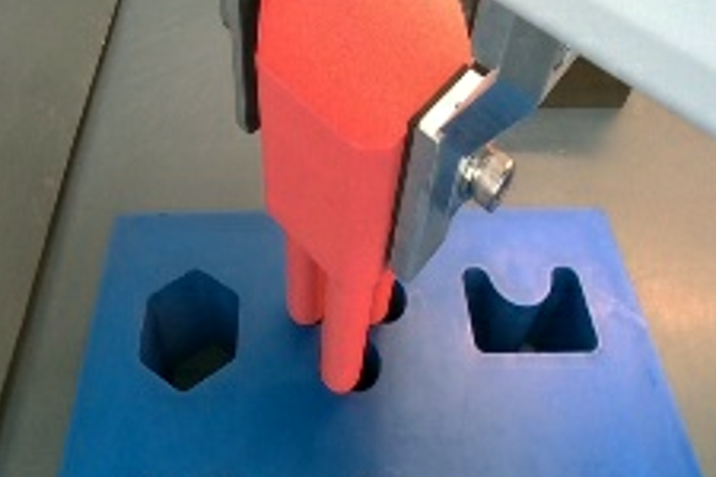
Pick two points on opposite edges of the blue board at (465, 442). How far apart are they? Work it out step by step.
Physical span ≈ 22.3 cm
Endpoints: (71, 442), (685, 442)
Apparent span = 685 - 71 = 614 px
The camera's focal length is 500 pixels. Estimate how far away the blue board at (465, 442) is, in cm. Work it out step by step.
Distance from the camera = focal length × physical span / apparent span = 500 × 22.3 / 614 = 18.2 cm
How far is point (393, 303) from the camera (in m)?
0.22
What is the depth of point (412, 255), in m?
0.13
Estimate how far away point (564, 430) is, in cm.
18.1
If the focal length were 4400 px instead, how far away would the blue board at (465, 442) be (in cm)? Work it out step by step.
Distance from the camera = focal length × physical span / apparent span = 4400 × 22.3 / 614 = 159.8 cm
